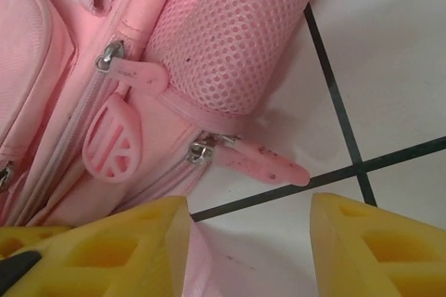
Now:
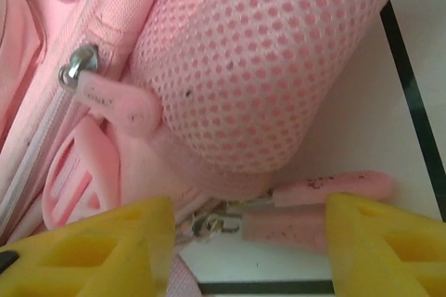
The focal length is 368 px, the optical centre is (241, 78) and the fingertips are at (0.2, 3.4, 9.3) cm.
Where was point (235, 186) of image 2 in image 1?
[218, 122]
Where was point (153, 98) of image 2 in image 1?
[164, 70]
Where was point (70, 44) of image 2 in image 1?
[103, 42]
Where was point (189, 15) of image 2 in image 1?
[186, 16]
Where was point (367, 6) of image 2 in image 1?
out of view
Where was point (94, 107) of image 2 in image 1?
[122, 80]
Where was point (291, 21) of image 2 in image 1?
[245, 8]
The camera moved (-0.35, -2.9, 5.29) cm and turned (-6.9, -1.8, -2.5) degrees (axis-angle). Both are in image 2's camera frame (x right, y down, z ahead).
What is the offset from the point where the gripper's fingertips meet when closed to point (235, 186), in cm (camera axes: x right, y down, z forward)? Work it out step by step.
In image 1: (218, 122)
Lens distortion: small
Corrected for the turn = (218, 122) rotated by (6.9, 1.8, 2.5) degrees = (229, 77)
Shift in y = 77 - 186 = -109 px
Pixels from centre = 77 - 78 = -1 px
Depth = (focal length · move down - pixels from centre · move ahead) / shift = (368 · (-2.9) - (-1) · 5.29) / (-109) = (-1067.2 - (-5.29)) / (-109) = -1061.91 / (-109) = 9.7 cm
Right of the camera = (x - centre x) · depth / focal length = (235 - 241) · 9.7 / 368 = -0.2 cm
Down from the camera = (y - centre y) · depth / focal length = (186 - 78) · 9.7 / 368 = 2.8 cm
From the fingertips = (right, down, depth) - fingertips = (-0.2, 2.8, 9.7) - (0.2, 3.4, 9.3) = (-0.4, -0.6, 0.4) cm
Would the fingertips close on that exact spot? maybe
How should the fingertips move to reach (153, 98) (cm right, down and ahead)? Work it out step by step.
In image 1: (164, 70)
Lens distortion: small
Corrected for the turn = (164, 70) rotated by (6.9, 1.8, 2.5) degrees = (177, 22)
Shift in y = 22 - 98 = -76 px
Pixels from centre = 22 - 78 = -56 px
Depth = (focal length · move down - pixels from centre · move ahead) / shift = (368 · (-2.9) - (-56) · 5.29) / (-76) = (-1067.2 - (-296.24)) / (-76) = -770.96 / (-76) = 10.1 cm
Right of the camera = (x - centre x) · depth / focal length = (153 - 241) · 10.1 / 368 = -2.4 cm
Down from the camera = (y - centre y) · depth / focal length = (98 - 78) · 10.1 / 368 = 0.5 cm
From the fingertips = (right, down, depth) - fingertips = (-2.4, 0.5, 10.1) - (0.2, 3.4, 9.3) = (-2.6, -2.9, 0.8) cm
Would the fingertips close on that exact spot? no
